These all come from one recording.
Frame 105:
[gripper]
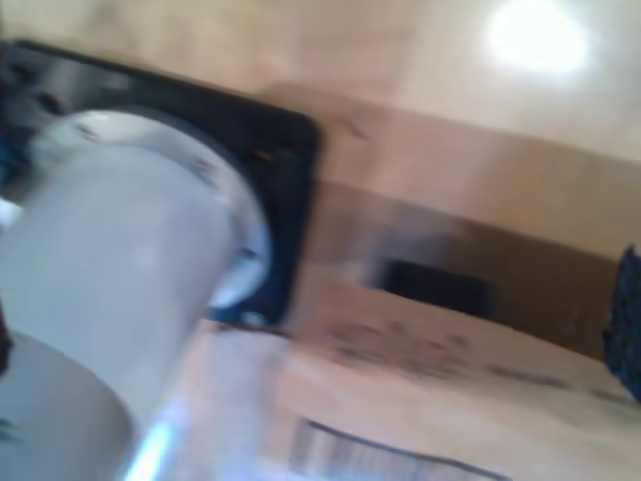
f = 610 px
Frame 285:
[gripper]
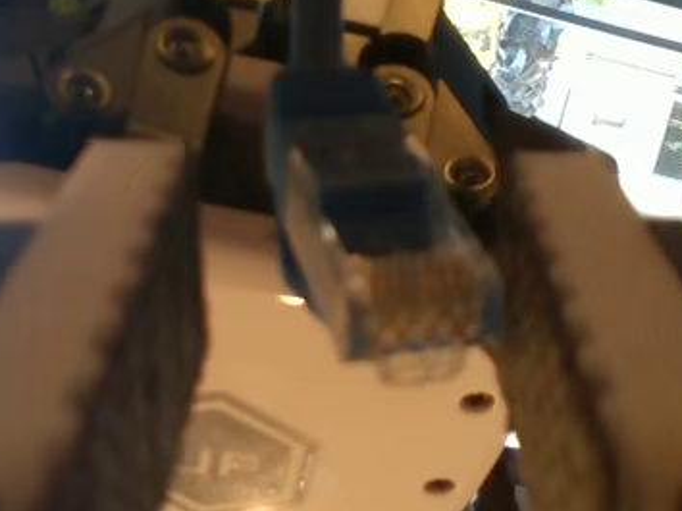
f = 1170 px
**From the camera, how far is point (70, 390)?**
around 7.9 centimeters

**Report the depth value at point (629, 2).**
around 283.7 centimeters

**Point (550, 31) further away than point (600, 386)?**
yep

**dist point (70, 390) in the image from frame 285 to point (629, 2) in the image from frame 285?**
around 292.0 centimeters

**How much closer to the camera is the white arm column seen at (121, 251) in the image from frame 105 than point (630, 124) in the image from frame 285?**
264.3 centimeters

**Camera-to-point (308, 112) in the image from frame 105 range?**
around 25.3 centimeters

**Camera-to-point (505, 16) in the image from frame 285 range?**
around 293.7 centimeters

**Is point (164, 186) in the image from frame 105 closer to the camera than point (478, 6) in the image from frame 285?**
yep

